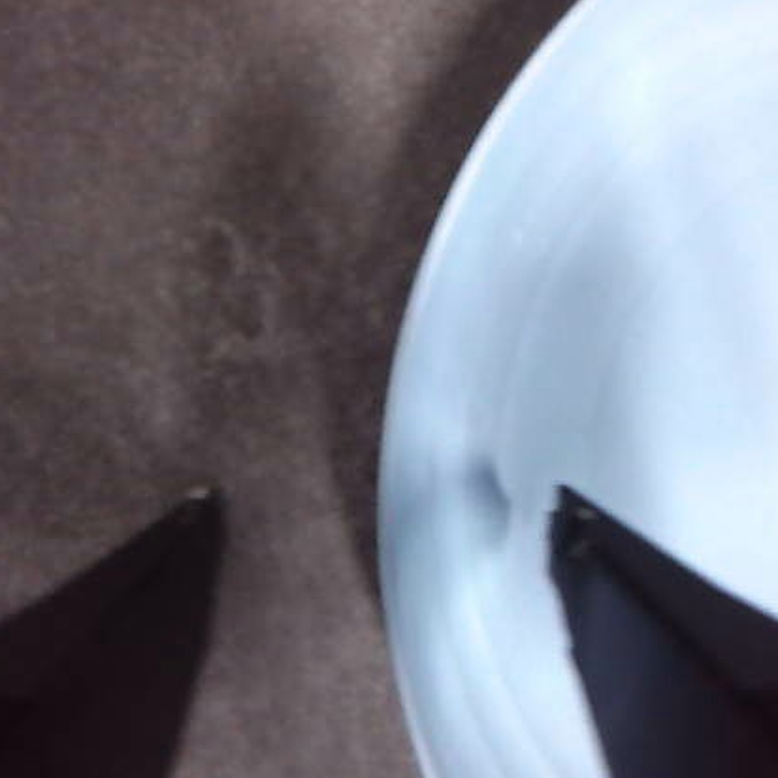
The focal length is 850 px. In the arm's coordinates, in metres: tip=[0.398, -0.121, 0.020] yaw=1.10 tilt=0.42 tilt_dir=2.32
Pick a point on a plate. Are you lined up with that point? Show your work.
Plate: at (692, 306)
Spot straight below the gripper: (383, 515)
Error right in the picture ~ 0.054 m
Error up in the picture ~ 0.034 m
Picture right, in the arm's axes = (cos(yaw), sin(yaw)) = (cos(1.10), sin(1.10)) = (0.454, 0.891)
Picture up, in the arm's axes = (-sin(yaw), cos(yaw)) = (-0.891, 0.454)
Move = error right * picture right + error up * picture up = 0.054 * (0.454, 0.891) + 0.034 * (-0.891, 0.454) = (-0.006, 0.064) m
Goal = tip + move = (0.398, -0.121) + (-0.006, 0.064) = (0.392, -0.057) m
Distance to move = sqrt((-0.006)**2 + 0.064**2) = 0.064 m
Lined up (within 0.02 m)? 0.064 >= 0.02, so no
